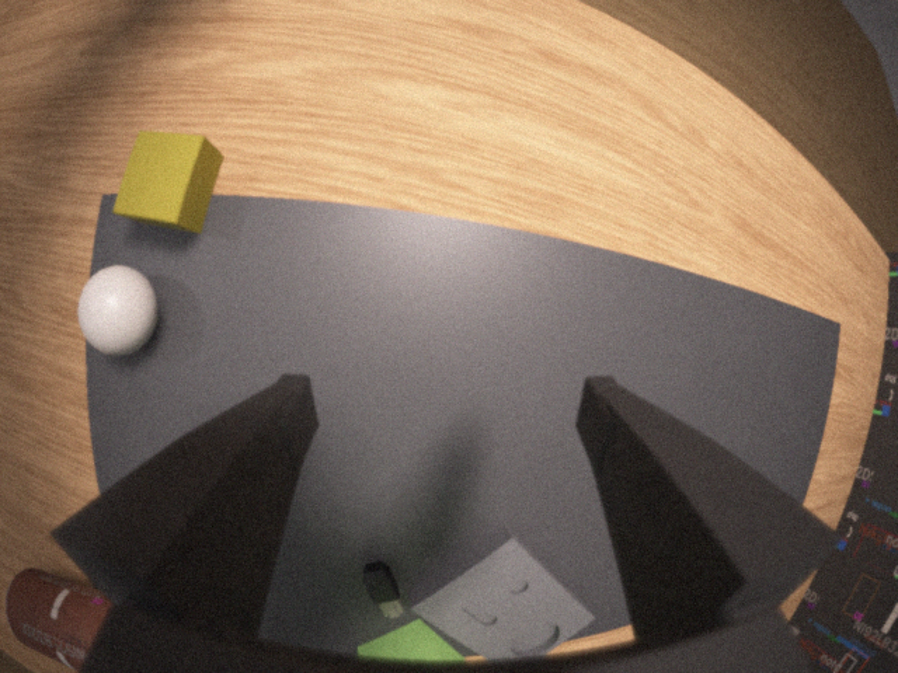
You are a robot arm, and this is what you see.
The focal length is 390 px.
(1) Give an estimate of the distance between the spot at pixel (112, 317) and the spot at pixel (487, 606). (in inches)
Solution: 10
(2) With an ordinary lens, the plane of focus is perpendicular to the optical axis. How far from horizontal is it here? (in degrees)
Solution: 12
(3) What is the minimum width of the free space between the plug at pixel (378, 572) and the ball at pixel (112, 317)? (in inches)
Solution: 6
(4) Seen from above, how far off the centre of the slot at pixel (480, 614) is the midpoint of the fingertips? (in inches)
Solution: 6
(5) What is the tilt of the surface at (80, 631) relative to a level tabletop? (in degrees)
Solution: 49
